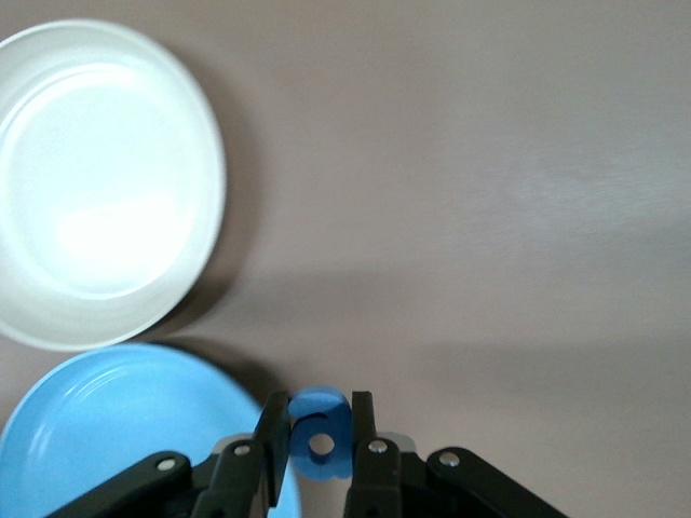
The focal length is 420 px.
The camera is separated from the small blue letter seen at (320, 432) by 14.0 cm.
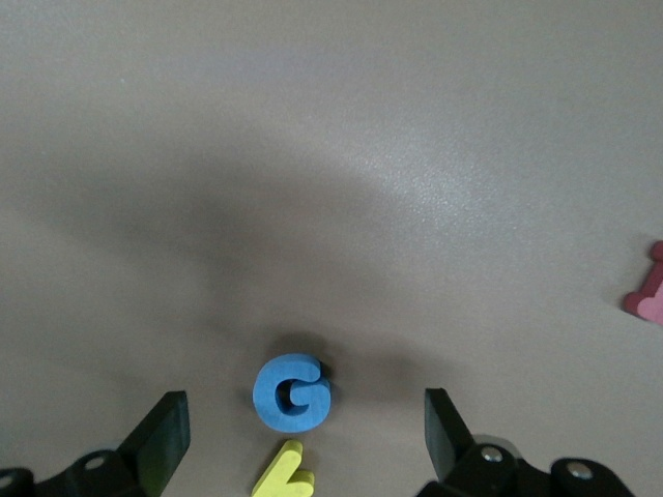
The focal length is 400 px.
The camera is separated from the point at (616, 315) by 16.4 cm.
